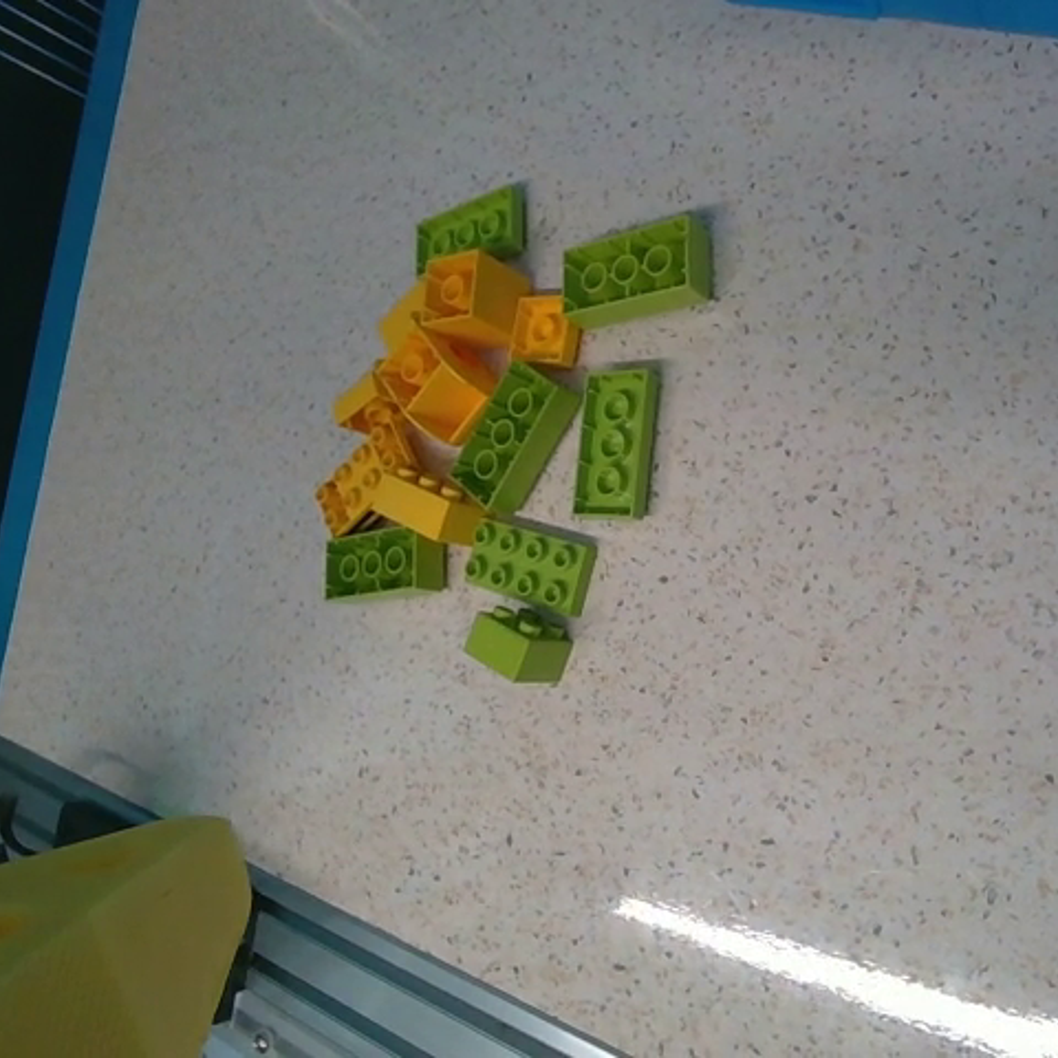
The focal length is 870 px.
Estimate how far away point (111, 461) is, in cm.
60.2
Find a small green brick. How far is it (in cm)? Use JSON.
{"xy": [384, 563], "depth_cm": 42.1}
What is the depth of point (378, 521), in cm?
44.6
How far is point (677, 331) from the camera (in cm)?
37.4
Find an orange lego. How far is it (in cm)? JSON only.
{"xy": [472, 292], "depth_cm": 38.4}
